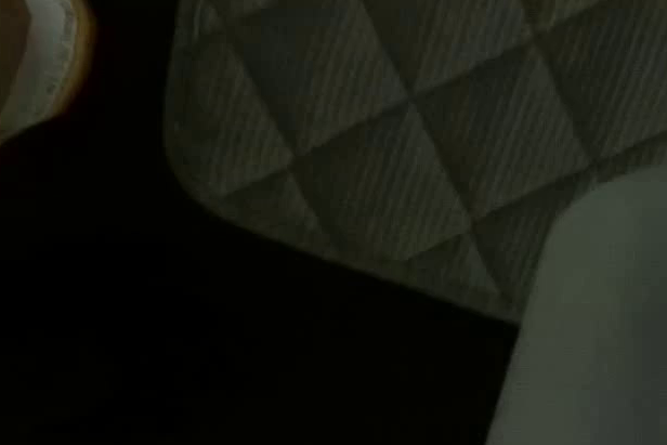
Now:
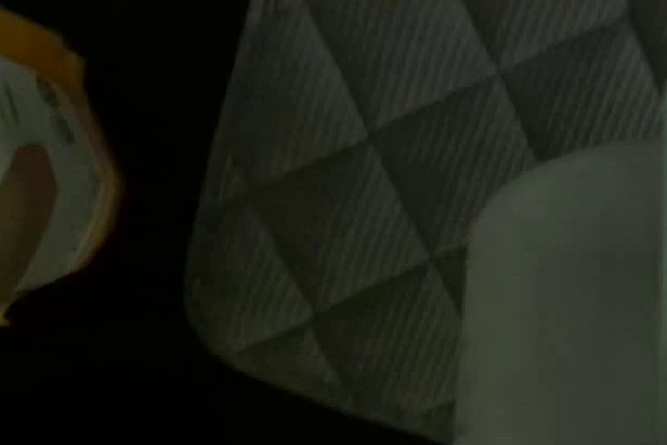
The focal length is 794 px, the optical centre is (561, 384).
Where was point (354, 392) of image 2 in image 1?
[338, 237]
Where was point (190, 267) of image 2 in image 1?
[168, 110]
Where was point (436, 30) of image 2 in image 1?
out of view
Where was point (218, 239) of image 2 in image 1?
[195, 80]
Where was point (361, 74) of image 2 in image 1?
out of view
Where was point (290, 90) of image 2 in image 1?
out of view
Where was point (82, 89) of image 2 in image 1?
out of view
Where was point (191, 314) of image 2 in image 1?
[172, 158]
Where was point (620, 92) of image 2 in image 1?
out of view
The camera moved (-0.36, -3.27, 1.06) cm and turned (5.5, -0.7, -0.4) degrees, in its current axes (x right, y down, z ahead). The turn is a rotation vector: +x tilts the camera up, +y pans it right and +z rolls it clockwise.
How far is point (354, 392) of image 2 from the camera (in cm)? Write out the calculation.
In image 1: (338, 237)
Lens distortion: small
With the camera's turn undone = (338, 237) rotated by (-5.5, 0.7, 0.4) degrees = (352, 314)
Parallax in y = 314 - 392 = -78 px
Pixels from centre = 314 - 384 = -70 px
Depth = (focal length × move down - pixels from centre × move ahead) / parallax = (794 × (-3.27) - (-70) × 1.06) / (-78) = (-2596.38 - (-74.2)) / (-78) = -2522.18 / (-78) = 32.3 cm
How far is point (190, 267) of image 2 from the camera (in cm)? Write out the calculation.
In image 1: (168, 110)
Lens distortion: small
With the camera's turn undone = (168, 110) rotated by (-5.5, 0.7, 0.4) degrees = (192, 192)
Parallax in y = 192 - 267 = -75 px
Pixels from centre = 192 - 384 = -192 px
Depth = (focal length × move down - pixels from centre × move ahead) / parallax = (794 × (-3.27) - (-192) × 1.06) / (-75) = (-2596.38 - (-203.52)) / (-75) = -2392.86 / (-75) = 31.9 cm
